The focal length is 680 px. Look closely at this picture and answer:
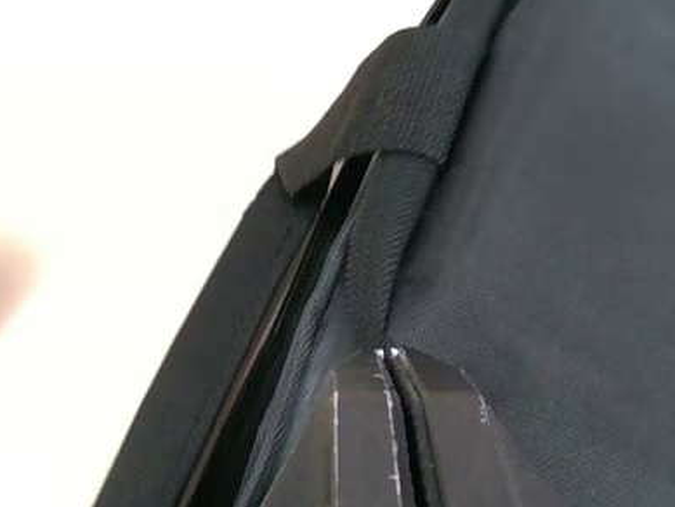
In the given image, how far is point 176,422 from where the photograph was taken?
4.04 inches

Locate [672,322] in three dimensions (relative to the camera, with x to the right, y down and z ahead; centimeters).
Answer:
(6.3, 1.3, 12.8)

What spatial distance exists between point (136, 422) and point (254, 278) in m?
0.032

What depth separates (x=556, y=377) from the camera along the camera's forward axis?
11.6cm

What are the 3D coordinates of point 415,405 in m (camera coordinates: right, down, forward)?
(0.009, 0.017, 0.073)

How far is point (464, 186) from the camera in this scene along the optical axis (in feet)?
0.416

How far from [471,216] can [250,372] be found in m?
0.049

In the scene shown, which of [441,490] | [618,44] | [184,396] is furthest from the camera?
[618,44]

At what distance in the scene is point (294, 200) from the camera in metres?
0.128

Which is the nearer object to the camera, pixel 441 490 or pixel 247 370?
pixel 441 490

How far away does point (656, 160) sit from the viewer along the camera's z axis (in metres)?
0.151

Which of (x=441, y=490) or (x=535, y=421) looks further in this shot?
(x=535, y=421)

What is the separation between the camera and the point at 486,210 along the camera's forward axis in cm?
12.6

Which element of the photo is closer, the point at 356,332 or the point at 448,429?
the point at 448,429

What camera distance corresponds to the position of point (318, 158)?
0.422ft

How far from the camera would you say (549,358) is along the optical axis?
11.7 cm

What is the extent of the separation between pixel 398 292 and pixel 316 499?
56 millimetres

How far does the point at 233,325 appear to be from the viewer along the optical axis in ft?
0.377

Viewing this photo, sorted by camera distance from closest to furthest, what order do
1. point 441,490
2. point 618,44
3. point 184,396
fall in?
point 441,490, point 184,396, point 618,44

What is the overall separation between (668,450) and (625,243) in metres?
0.041

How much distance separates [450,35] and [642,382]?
7.7 centimetres

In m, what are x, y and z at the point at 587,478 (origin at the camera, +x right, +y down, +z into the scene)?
(0.041, 0.037, 0.109)
